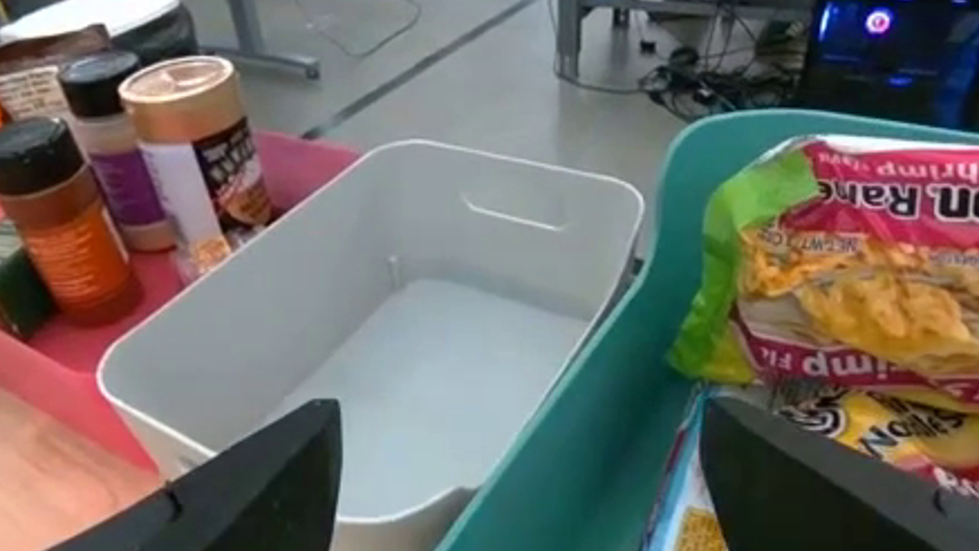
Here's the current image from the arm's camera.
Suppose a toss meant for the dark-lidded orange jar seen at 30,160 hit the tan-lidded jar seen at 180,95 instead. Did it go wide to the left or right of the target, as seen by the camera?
Right.
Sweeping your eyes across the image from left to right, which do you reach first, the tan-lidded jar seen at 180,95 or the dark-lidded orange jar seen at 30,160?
The dark-lidded orange jar.
